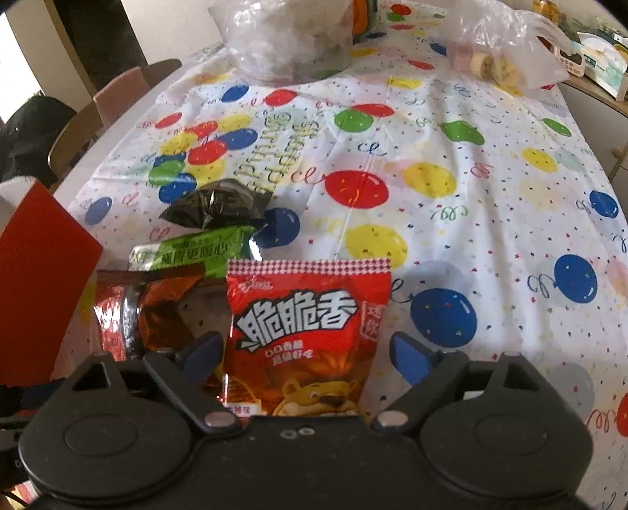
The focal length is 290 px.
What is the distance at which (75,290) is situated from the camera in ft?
0.704

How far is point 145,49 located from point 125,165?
94.4 cm

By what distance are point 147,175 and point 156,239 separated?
11.1 cm

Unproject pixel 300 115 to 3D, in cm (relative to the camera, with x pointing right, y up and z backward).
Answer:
(-0.9, 16.8, -29.4)

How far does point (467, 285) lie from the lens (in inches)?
6.75

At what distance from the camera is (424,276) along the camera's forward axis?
18.0 centimetres

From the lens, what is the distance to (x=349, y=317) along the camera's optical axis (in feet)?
0.472

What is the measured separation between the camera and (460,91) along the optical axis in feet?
0.964

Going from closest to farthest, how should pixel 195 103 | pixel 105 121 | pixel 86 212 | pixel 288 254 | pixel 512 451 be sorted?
pixel 512 451 < pixel 288 254 < pixel 86 212 < pixel 195 103 < pixel 105 121

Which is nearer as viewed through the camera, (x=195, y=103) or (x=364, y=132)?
(x=364, y=132)

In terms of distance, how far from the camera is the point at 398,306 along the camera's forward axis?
0.173 m

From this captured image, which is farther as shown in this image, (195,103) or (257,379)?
(195,103)

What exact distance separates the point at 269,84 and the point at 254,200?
247 mm

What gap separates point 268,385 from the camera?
5.26 inches

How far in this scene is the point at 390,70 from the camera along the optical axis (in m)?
0.334

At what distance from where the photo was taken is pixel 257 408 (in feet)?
0.420

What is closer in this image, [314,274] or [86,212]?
[314,274]

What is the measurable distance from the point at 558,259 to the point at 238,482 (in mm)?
247

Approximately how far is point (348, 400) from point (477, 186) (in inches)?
7.79

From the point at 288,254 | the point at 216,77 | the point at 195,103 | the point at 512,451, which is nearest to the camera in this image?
the point at 512,451

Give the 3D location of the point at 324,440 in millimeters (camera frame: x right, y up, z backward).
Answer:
(3, -35, -52)

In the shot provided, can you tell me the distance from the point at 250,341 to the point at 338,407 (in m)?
0.055

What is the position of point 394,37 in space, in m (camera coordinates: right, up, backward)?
(0.160, 0.422, -0.399)
